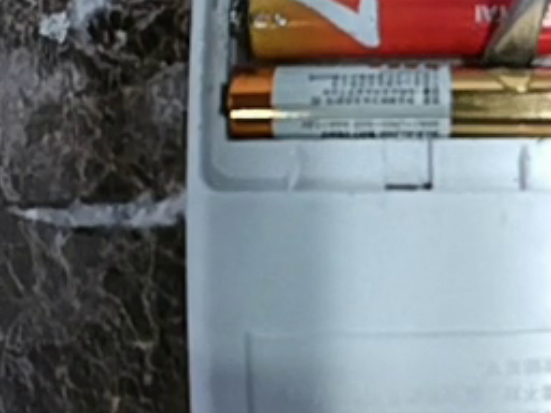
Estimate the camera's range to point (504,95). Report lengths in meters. It's about 0.084 meters away.
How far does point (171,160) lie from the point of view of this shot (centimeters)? 11.1 centimeters, roughly.
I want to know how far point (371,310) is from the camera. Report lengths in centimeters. 8.2 centimeters, roughly.
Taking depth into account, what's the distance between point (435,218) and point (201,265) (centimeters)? Approximately 2.8 centimeters.
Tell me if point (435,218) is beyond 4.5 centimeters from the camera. Yes
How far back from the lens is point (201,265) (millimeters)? Roughly 87 millimeters.
